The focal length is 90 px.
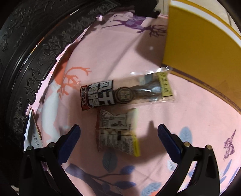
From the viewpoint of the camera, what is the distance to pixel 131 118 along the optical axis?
4.24 inches

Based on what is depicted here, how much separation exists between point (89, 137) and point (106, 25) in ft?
1.186

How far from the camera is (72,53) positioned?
0.206 m

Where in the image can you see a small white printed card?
[32,135]

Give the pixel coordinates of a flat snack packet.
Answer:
[118, 132]

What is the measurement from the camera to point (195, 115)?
0.110 m

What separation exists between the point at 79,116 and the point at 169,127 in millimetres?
141

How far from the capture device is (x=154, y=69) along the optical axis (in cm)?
15.3

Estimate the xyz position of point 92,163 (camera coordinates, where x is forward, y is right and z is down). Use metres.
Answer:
(0.120, -0.045, 0.107)

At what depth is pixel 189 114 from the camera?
0.113 meters

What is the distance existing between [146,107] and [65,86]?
0.156 meters

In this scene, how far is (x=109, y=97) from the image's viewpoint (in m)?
0.122

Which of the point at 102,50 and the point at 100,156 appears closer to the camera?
the point at 100,156

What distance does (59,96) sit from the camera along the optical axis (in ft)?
0.530

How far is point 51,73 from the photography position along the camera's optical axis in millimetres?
218

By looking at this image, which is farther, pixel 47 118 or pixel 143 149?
pixel 47 118

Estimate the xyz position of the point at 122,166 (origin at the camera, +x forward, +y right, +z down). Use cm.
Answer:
(11.1, 0.4, 10.0)

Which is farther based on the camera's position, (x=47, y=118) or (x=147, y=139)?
(x=47, y=118)

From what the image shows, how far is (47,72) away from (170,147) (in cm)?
24.6
